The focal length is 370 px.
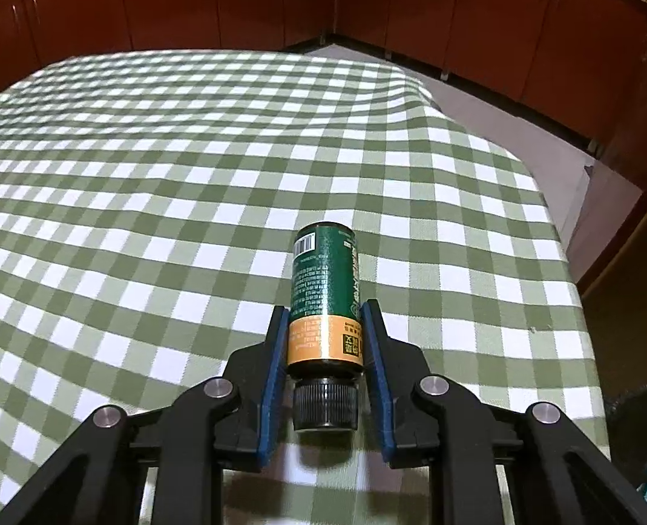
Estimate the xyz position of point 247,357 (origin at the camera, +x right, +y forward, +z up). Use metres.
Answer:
(-0.020, 0.094, -0.025)

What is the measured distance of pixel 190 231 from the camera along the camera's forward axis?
7.22 inches

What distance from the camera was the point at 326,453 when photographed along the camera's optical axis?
119mm

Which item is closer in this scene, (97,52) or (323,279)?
(323,279)

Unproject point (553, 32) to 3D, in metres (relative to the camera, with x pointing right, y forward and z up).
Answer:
(0.906, 1.034, 0.867)

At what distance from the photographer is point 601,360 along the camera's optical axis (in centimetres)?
55.1

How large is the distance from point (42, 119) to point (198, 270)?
297 mm

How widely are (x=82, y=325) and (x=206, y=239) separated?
77mm

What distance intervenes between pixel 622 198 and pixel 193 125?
0.656 meters

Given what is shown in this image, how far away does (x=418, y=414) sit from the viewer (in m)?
0.075

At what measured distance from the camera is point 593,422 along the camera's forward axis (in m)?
0.118

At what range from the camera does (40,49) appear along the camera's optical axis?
752 millimetres

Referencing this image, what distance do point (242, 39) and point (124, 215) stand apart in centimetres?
149.3

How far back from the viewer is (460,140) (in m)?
0.227

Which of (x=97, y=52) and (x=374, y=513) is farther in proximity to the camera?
(x=97, y=52)

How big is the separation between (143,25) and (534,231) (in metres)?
1.349

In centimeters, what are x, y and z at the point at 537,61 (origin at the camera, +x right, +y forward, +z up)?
(87.9, 116.8, 79.4)

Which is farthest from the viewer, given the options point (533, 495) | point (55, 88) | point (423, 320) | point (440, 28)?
point (440, 28)

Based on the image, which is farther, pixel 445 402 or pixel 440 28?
pixel 440 28

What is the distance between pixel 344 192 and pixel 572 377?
15.0cm

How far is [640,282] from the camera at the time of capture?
0.412 metres

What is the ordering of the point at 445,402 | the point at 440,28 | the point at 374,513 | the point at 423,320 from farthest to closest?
the point at 440,28, the point at 423,320, the point at 374,513, the point at 445,402

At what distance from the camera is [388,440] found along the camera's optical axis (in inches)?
2.73
